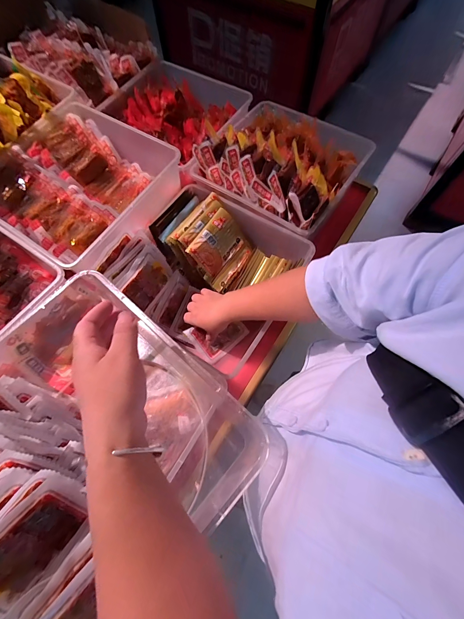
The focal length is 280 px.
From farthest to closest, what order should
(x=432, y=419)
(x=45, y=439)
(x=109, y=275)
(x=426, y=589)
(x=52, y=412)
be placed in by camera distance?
(x=109, y=275), (x=52, y=412), (x=45, y=439), (x=432, y=419), (x=426, y=589)

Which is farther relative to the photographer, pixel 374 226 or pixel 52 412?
pixel 374 226

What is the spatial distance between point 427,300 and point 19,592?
0.448 m

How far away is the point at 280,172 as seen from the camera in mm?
486

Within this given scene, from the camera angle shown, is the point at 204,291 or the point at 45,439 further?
the point at 204,291

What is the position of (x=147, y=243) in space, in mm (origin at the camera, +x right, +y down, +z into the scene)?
(-153, -120, 498)

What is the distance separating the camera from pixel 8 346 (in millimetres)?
390

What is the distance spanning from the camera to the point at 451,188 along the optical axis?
1280 millimetres

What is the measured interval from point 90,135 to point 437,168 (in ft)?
6.289

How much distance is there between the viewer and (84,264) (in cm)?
45.5

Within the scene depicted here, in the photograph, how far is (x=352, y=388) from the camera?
0.222 meters

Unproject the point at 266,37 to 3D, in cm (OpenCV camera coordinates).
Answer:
(18.2, -142.1, 144.1)

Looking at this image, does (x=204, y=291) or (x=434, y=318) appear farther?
(x=204, y=291)

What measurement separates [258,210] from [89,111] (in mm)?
395

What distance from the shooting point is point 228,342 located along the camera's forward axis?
56.5cm

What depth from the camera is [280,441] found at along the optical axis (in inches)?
10.94

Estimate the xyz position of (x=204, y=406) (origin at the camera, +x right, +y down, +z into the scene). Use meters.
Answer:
(-0.039, 0.138, 0.392)

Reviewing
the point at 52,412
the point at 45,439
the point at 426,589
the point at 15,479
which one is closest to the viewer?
the point at 426,589

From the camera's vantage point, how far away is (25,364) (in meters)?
0.407

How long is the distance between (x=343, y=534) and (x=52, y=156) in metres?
0.717

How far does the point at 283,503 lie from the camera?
219 mm

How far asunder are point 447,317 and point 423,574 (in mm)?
143

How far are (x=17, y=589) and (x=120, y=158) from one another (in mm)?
686
